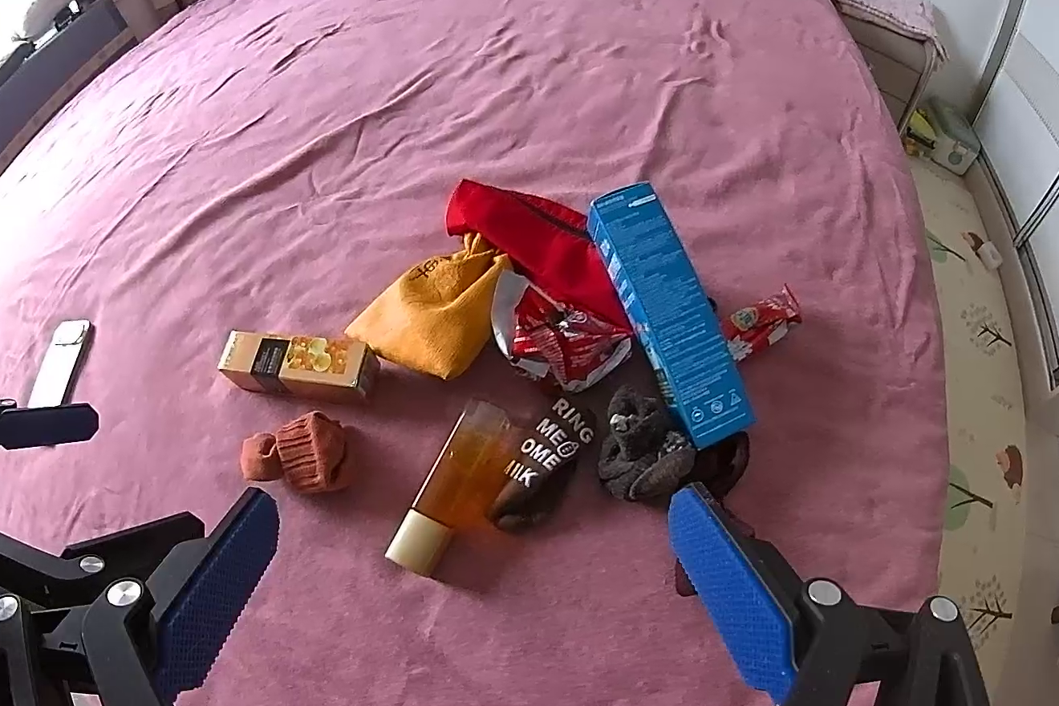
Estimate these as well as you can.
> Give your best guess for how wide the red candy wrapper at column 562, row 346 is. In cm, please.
5.2cm.
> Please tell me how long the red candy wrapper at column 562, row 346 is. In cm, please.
9.0cm.
